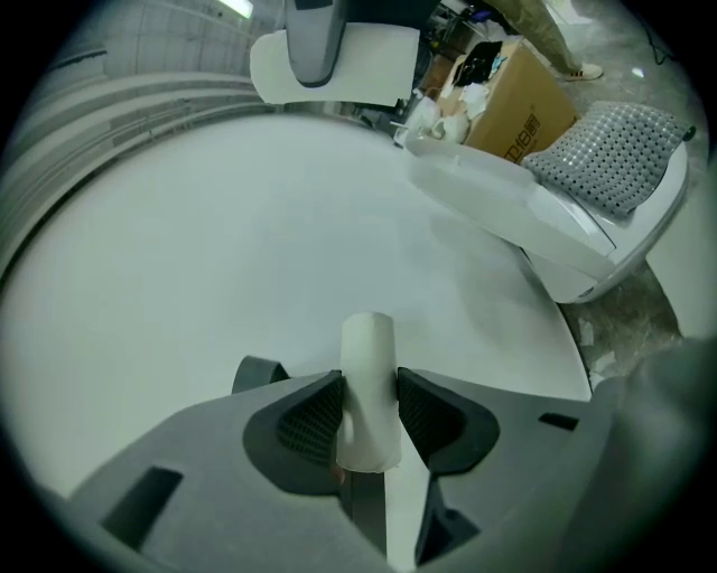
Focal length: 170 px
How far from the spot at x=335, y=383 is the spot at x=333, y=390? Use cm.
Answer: Straight line: 0.4 cm.
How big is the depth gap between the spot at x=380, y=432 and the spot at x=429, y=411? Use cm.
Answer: Depth difference is 2.6 cm.
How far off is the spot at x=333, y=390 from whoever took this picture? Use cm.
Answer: 9.5 cm or so.
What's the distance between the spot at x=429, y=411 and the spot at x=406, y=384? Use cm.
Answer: Approximately 2.6 cm.
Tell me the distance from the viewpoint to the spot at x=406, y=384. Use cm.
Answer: 9.8 cm or so.
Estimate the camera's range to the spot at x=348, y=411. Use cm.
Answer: Maybe 10.4 cm.
